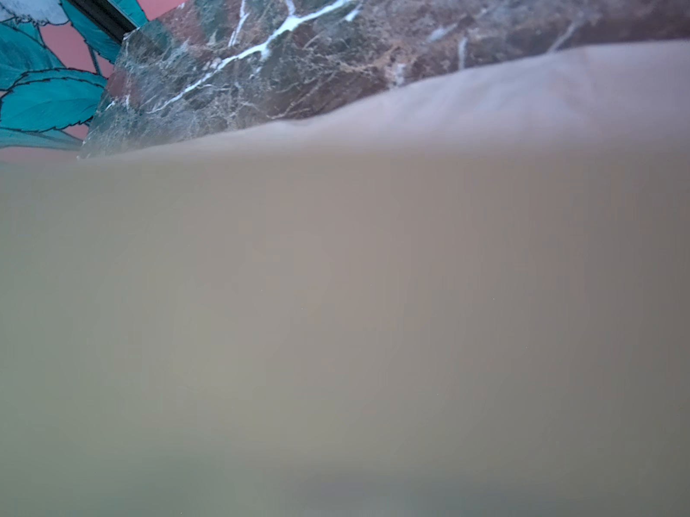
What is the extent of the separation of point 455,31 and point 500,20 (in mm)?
20

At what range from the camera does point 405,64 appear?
162 millimetres

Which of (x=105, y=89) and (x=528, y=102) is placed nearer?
(x=528, y=102)

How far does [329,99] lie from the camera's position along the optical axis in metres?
0.181

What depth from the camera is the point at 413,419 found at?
0.108 m

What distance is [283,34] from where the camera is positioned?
0.221 metres

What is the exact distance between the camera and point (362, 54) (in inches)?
7.02

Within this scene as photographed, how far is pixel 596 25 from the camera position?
12.5 cm

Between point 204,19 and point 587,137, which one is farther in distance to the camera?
point 204,19

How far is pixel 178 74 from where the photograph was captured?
0.950 ft

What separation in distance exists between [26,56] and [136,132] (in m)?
0.248

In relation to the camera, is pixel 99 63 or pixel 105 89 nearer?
pixel 105 89

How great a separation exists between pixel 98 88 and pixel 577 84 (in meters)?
0.607

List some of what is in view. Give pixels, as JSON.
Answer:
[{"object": "plastic bag", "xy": [311, 313]}]

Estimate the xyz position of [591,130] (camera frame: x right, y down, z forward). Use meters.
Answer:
(0.089, -0.043, 0.116)

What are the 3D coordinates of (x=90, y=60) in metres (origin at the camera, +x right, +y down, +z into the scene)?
(-0.398, -0.288, 0.420)

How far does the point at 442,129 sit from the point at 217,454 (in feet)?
0.603

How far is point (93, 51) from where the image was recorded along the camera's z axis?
1.386ft
